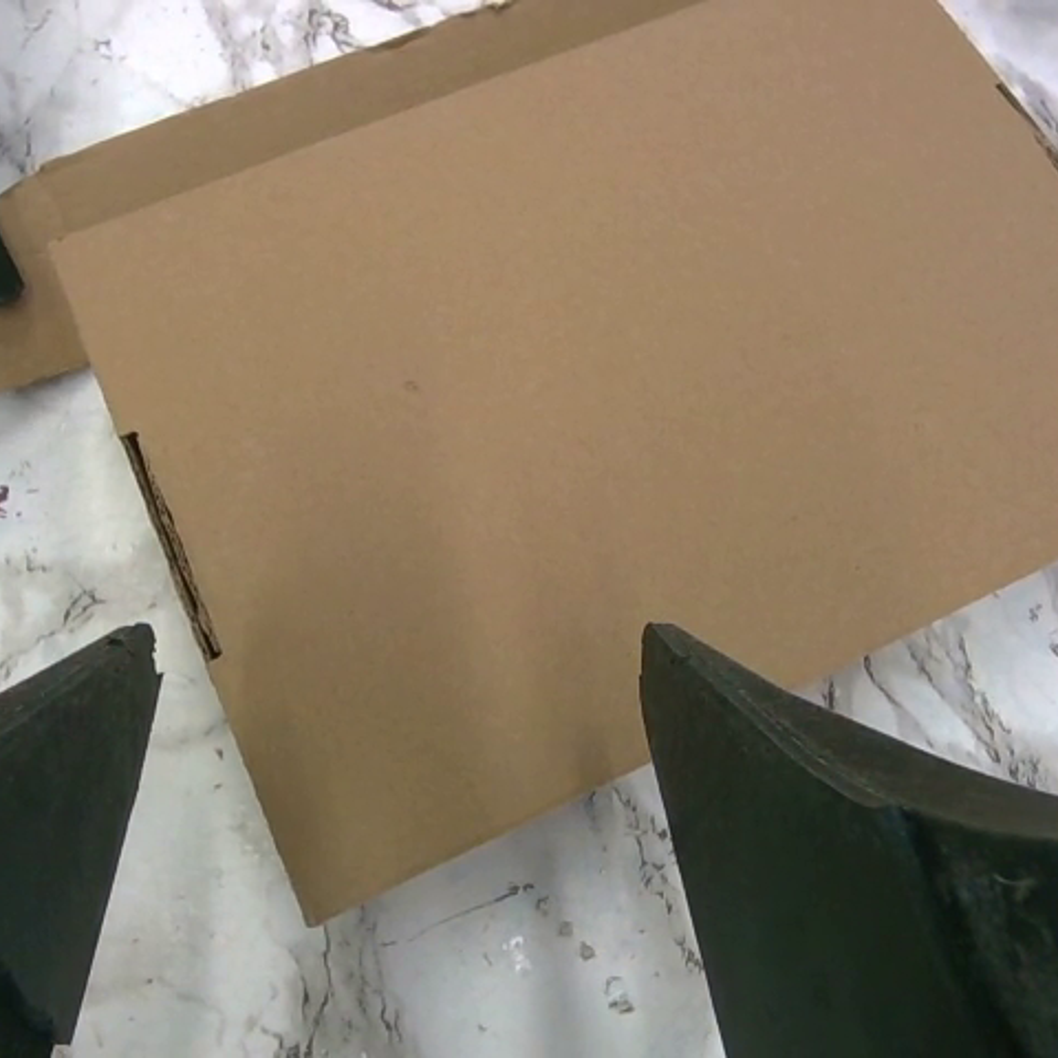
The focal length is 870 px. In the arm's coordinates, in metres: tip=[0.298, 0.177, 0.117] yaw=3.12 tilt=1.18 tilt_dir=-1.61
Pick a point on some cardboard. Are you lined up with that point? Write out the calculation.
Cardboard: at (708, 318)
Where the gripper would land if it went straight down: (397, 684)
Gap right in the picture ≈ 0.079 m
Gap up in the picture ≈ 0.091 m
Picture right, in the arm's axes = (cos(yaw), sin(yaw)) = (cos(3.12), sin(3.12)) = (-1.000, 0.022)
Picture up, in the arm's axes = (-sin(yaw), cos(yaw)) = (-0.022, -1.000)
Move = gap right × picture right + gap up × picture up = 0.079 × (-1.000, 0.022) + 0.091 × (-0.022, -1.000) = (-0.081, -0.089) m
Goal = tip + move = (0.298, 0.177) + (-0.081, -0.089) = (0.217, 0.088) m
Length of the move = √((-0.081)² + (-0.089)²) = 0.120 m
Lined up (within 0.02 m)? 0.120 ≥ 0.02, so no
